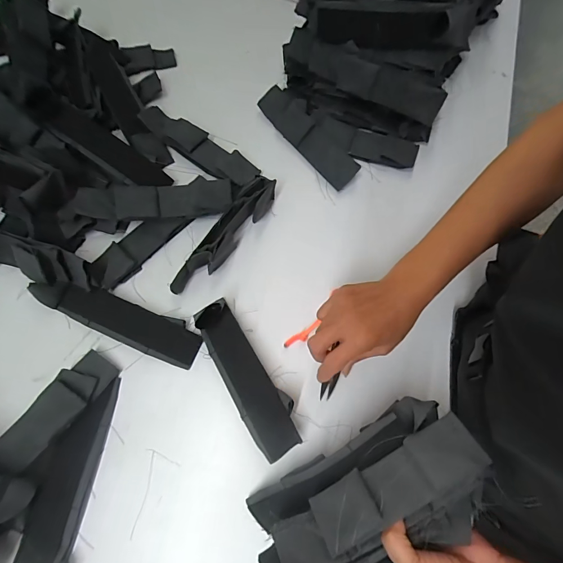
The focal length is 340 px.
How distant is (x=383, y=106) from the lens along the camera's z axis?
1.649 feet

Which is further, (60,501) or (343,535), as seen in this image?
(60,501)

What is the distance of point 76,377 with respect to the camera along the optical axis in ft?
1.298

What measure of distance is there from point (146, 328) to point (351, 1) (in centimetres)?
49.7

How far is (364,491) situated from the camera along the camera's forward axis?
0.949ft

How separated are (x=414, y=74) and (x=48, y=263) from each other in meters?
0.532

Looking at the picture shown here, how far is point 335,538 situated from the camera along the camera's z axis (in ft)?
0.906

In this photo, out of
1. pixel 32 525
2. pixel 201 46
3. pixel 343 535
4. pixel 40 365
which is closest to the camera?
pixel 343 535

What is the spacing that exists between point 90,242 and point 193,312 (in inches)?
7.00

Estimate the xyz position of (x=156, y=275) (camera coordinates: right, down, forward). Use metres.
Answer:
(-0.168, -0.009, 0.462)

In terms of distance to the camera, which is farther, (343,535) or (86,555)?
(86,555)

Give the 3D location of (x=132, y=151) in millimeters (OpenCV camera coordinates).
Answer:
(-210, -183, 484)

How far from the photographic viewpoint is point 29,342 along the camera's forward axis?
428 mm

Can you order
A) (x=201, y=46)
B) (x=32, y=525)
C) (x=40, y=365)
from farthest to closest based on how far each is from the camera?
(x=201, y=46) > (x=40, y=365) > (x=32, y=525)

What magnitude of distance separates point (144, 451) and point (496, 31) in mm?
868

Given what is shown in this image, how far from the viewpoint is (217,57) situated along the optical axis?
60.8cm

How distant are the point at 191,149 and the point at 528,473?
52.6cm

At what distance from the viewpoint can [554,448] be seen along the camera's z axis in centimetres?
19.6

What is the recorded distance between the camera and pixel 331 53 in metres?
0.493

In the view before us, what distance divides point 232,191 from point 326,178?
137mm

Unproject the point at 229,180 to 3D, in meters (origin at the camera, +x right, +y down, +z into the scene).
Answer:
(-0.073, -0.142, 0.483)

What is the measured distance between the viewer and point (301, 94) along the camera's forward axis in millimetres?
531

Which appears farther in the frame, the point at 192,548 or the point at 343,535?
the point at 192,548
